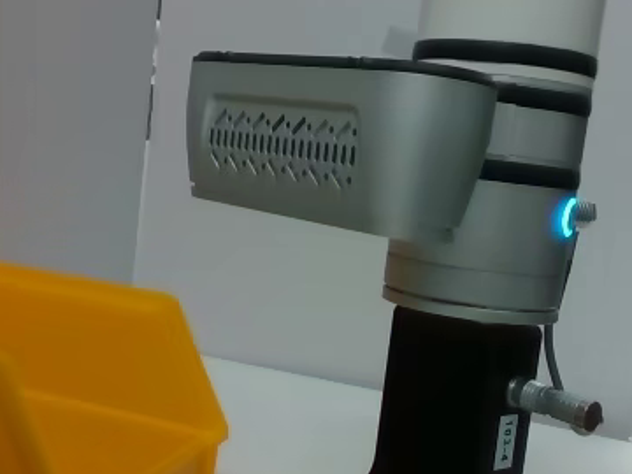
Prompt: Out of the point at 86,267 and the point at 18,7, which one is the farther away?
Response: the point at 86,267

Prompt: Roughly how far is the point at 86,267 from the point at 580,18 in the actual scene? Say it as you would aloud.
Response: fifty-five centimetres

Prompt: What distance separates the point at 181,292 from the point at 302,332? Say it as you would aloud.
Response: eleven centimetres

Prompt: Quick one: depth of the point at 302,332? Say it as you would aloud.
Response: eighty-four centimetres

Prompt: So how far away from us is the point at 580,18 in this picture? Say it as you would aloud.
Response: thirty-one centimetres

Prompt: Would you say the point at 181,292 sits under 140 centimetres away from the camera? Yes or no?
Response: yes

